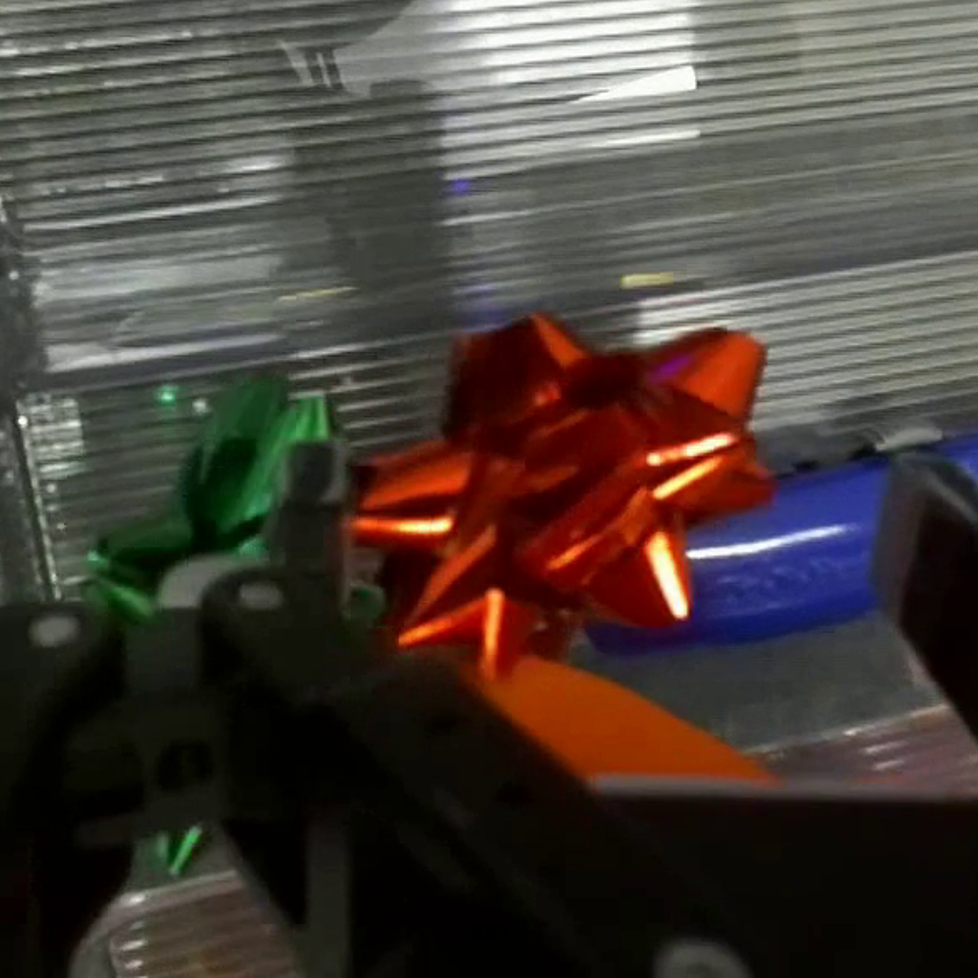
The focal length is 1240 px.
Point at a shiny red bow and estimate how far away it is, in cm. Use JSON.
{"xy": [564, 473], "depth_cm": 15.8}
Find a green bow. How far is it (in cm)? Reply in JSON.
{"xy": [226, 482], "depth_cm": 16.1}
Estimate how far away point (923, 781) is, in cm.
18.7
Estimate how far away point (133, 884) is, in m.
0.17
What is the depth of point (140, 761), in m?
0.11
